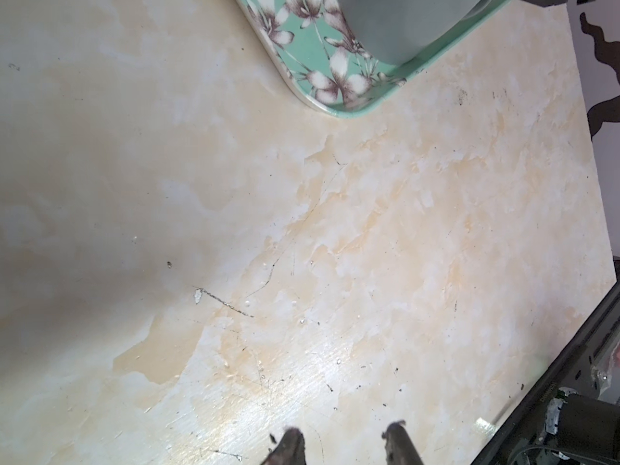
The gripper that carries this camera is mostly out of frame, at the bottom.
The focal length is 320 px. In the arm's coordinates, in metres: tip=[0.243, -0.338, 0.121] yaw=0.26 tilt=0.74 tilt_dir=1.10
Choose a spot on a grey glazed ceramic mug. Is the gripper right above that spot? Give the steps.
Grey glazed ceramic mug: at (396, 21)
Going straight down, the gripper lands at: (238, 370)
Gap right in the image ≈ 0.087 m
Gap up in the image ≈ 0.208 m
Image right, in the arm's axes = (cos(yaw), sin(yaw)) = (cos(0.26), sin(0.26)) = (0.966, 0.257)
Image up, in the arm's axes = (-sin(yaw), cos(yaw)) = (-0.257, 0.966)
Move = gap right · image right + gap up · image up = 0.087 · (0.966, 0.257) + 0.208 · (-0.257, 0.966) = (0.031, 0.223) m
Goal = tip + move = (0.243, -0.338) + (0.031, 0.223) = (0.274, -0.115) m
Distance to move = √(0.031² + 0.223²) = 0.225 m
Lined up (within 0.02 m)? 0.225 ≥ 0.02, so no
